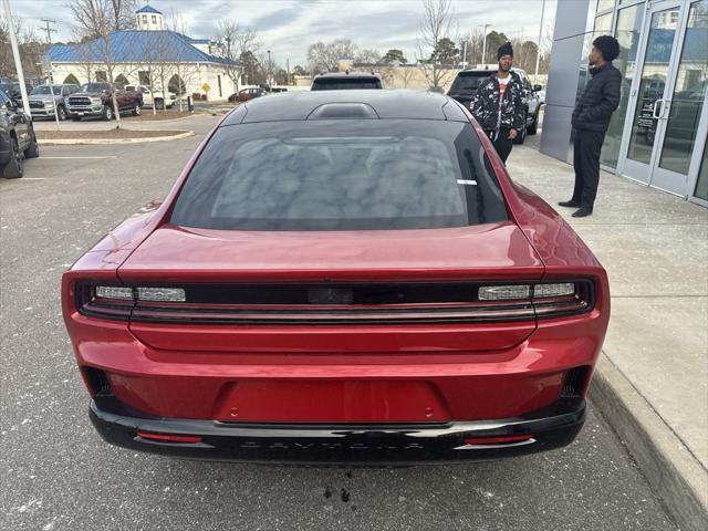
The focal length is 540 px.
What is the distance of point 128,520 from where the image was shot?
2201 mm

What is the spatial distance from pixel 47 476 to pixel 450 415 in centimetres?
189

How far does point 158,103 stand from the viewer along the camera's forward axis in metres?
41.9

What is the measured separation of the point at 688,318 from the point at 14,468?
162 inches

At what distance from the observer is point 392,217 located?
209 centimetres

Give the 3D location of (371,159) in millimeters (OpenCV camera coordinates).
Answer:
(77, -473, 2418)

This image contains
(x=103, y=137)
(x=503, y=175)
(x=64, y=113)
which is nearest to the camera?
(x=503, y=175)

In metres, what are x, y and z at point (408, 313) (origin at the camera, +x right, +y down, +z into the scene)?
(0.18, 0.16, 1.76)

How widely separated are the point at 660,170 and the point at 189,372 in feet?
28.0

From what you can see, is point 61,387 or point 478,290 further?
point 61,387

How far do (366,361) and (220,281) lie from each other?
54 cm

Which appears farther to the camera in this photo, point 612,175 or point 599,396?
point 612,175

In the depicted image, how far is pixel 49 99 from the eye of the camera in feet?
90.9

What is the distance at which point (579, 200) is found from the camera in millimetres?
7094

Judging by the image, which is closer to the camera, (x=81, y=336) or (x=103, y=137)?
(x=81, y=336)

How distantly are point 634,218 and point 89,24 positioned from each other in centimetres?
2244

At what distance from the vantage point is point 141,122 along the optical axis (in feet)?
91.7

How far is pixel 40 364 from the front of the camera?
136 inches

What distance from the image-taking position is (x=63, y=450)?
2635mm

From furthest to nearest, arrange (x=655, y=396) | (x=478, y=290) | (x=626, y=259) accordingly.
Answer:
1. (x=626, y=259)
2. (x=655, y=396)
3. (x=478, y=290)

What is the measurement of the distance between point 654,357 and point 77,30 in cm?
2653

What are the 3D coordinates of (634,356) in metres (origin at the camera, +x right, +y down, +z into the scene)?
(1.66, 0.54, 3.20)

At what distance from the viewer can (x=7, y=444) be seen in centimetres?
269
